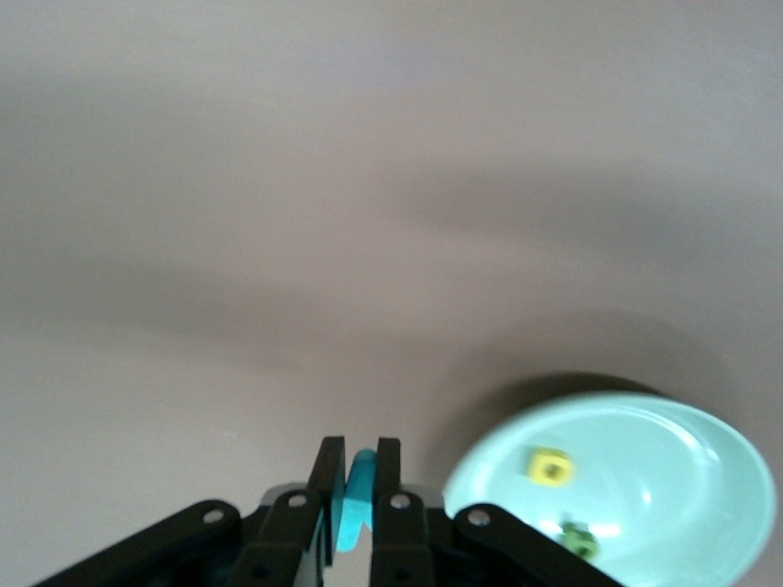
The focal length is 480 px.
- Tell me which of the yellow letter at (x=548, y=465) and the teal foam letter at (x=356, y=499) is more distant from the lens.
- The yellow letter, by depth.
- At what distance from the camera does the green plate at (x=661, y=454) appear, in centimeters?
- Approximately 28.8 cm.
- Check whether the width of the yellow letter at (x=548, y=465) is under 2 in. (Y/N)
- Y
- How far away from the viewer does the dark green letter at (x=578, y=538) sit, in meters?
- The dark green letter at (x=578, y=538) sits about 0.317 m away.
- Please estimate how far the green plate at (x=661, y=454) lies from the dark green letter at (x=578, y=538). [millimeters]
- It's about 83 mm.
